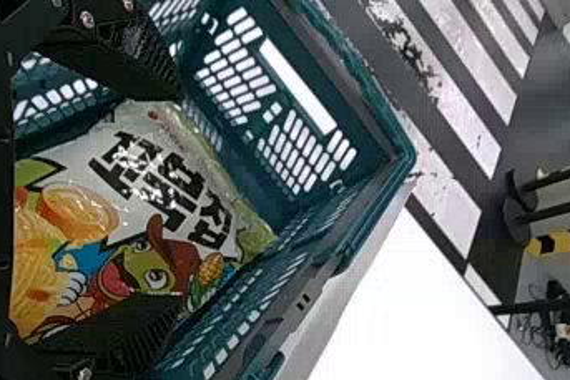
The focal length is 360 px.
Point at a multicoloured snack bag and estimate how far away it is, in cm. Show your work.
Position in the image: (138, 223)
Endpoints: (68, 143), (151, 293)
Apparent size = √((151 - 68)² + (293 - 143)²) = 171 px
True size ≈ 11.2 cm
Distance from the camera = focal length × true size / apparent size = 360 × 11.2 / 171 = 23.6 cm
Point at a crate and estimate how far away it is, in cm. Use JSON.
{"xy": [288, 105], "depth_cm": 29.7}
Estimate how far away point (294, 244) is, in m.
0.27
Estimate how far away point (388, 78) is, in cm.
200.5
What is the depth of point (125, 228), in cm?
23.5
